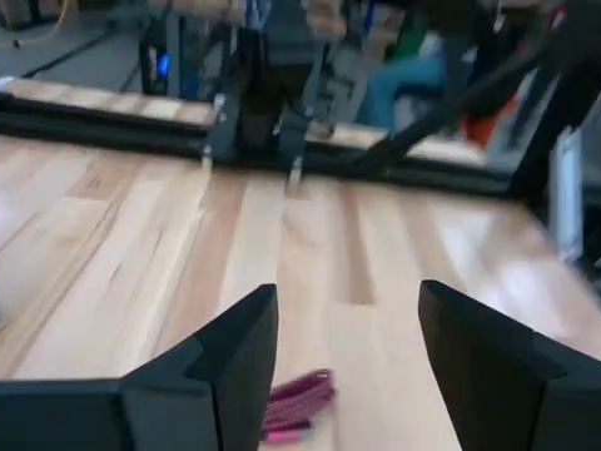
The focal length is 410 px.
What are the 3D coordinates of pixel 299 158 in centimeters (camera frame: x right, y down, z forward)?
(-0.1, -8.1, 49.3)

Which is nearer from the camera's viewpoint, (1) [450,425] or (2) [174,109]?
(1) [450,425]

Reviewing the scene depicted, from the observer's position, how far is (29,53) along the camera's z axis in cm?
307.6

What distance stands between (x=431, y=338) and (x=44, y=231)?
0.369m

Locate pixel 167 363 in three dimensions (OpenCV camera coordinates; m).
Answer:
(-0.021, 0.022, 0.063)

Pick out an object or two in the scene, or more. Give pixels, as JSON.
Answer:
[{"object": "cable", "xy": [296, 401]}]

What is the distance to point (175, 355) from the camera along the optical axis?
66mm

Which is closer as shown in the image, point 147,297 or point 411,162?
point 147,297

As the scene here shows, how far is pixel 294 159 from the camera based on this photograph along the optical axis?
49.3 centimetres

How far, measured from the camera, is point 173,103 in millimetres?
636

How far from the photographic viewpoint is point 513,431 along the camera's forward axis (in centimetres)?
6.5

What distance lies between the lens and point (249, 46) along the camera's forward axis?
16.77 inches

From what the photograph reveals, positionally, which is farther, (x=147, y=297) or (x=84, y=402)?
(x=147, y=297)

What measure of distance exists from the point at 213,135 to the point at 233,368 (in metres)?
0.475

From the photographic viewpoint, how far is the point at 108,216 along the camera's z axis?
391 mm

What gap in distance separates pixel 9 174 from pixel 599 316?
599 millimetres

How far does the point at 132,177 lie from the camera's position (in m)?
0.451

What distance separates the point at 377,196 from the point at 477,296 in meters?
0.177
